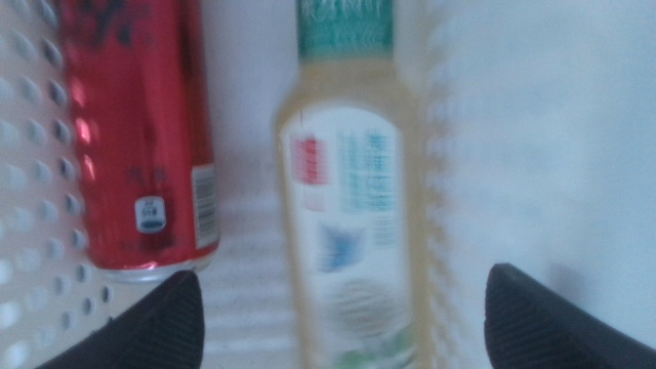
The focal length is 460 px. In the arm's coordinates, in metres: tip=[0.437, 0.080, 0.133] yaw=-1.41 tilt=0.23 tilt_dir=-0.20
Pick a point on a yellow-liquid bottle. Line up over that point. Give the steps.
Yellow-liquid bottle: pixel (349, 195)
Spot straight below the gripper: (327, 248)
Error right in the image ≈ 0.008 m
Error up in the image ≈ 0.020 m
Image right, in the arm's axes = (cos(yaw), sin(yaw)) = (cos(-1.41), sin(-1.41)) = (0.160, -0.987)
Image up, in the arm's axes = (-sin(yaw), cos(yaw)) = (0.987, 0.160)
Move = error right × image right + error up × image up = 0.008 × (0.160, -0.987) + 0.020 × (0.987, 0.160) = (0.021, -0.005) m
New position = tip + move = (0.437, 0.080) + (0.021, -0.005) = (0.458, 0.075) m
Distance to move = √(0.021² + (-0.005)²) = 0.022 m
Already lined up (within 0.02 m)? 0.022 ≥ 0.02, so no
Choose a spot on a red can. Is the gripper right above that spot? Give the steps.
Red can: pixel (138, 134)
Spot straight below the gripper: (327, 248)
Error right in the image ≈ -0.067 m
Error up in the image ≈ 0.043 m
Image right, in the arm's axes = (cos(yaw), sin(yaw)) = (cos(-1.41), sin(-1.41)) = (0.160, -0.987)
Image up, in the arm's axes = (-sin(yaw), cos(yaw)) = (0.987, 0.160)
Move = error right × image right + error up × image up = -0.067 × (0.160, -0.987) + 0.043 × (0.987, 0.160) = (0.032, 0.073) m
New position = tip + move = (0.437, 0.080) + (0.032, 0.073) = (0.469, 0.153) m
Distance to move = √(0.032² + 0.073²) = 0.080 m
Lined up (within 0.02 m)? 0.080 ≥ 0.02, so no
